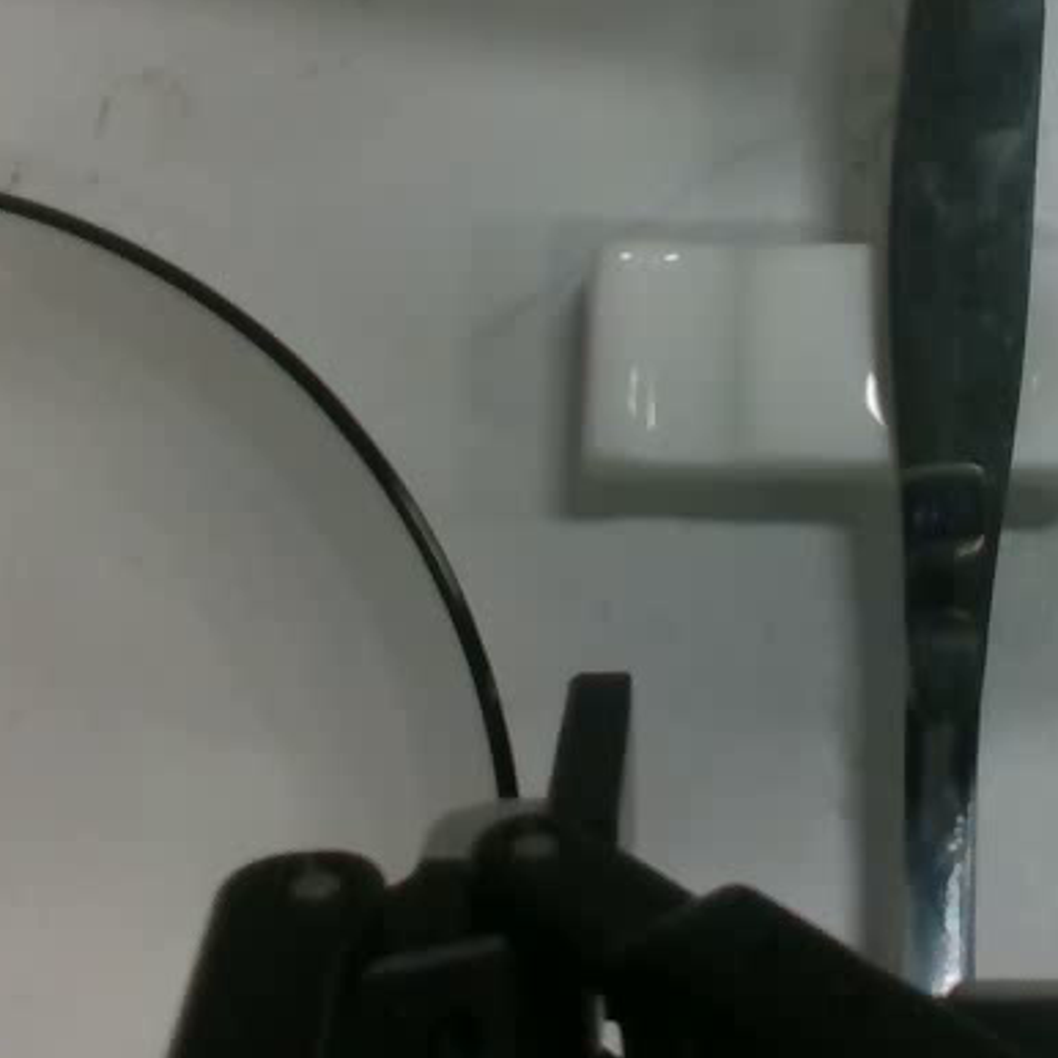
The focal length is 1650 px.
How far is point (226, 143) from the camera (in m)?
0.238
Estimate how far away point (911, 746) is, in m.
0.217
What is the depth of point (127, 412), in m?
0.229
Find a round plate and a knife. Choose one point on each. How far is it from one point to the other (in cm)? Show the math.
Round plate: pixel (149, 656), depth: about 22.4 cm
Knife: pixel (971, 56), depth: about 21.6 cm
Offset in the image plane: about 13.5 cm
Depth offset = 22.4 - 21.6 = 0.8 cm
Total distance = sqrt(offset in the image plane^2 + depth offset^2) = sqrt(13.5^2 + 0.8^2) = 13.5 cm
